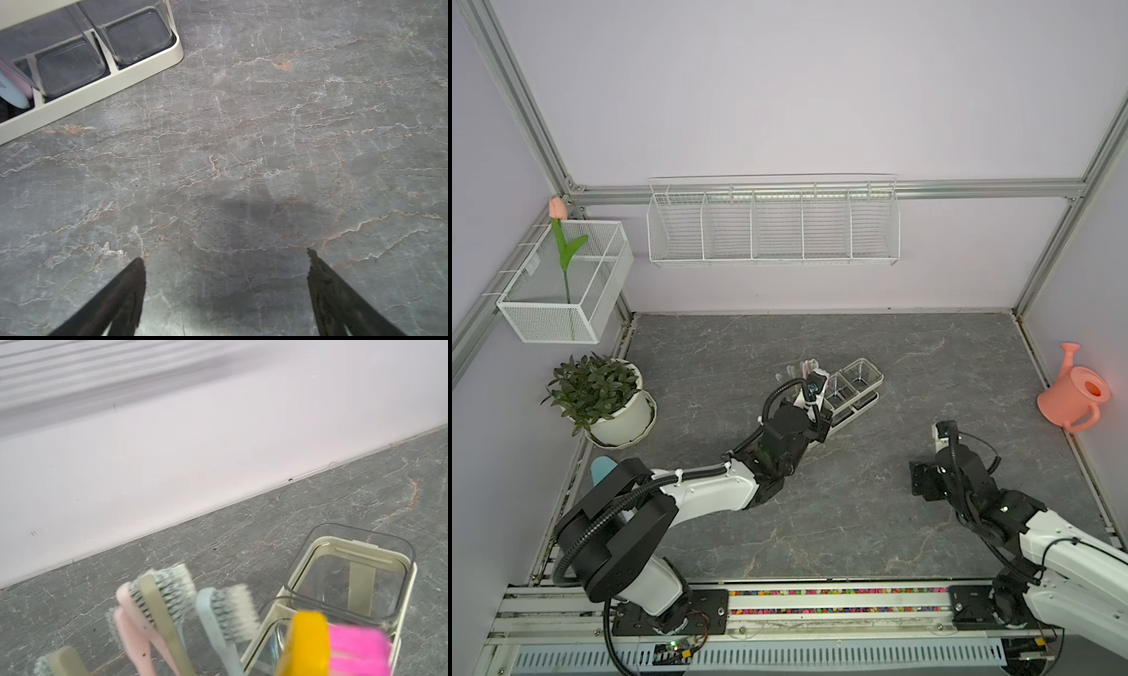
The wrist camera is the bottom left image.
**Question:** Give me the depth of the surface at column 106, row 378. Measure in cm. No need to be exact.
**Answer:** Roughly 44 centimetres from the viewpoint.

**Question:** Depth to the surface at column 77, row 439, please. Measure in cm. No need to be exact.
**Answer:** The surface at column 77, row 439 sits about 46 centimetres away.

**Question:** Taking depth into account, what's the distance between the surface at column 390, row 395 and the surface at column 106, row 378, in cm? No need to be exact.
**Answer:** Approximately 47 centimetres.

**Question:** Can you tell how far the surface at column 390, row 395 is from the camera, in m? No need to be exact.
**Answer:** About 0.58 metres from the camera.

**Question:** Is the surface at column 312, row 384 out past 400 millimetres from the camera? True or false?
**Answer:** true

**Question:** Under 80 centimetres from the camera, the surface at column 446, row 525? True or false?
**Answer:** true

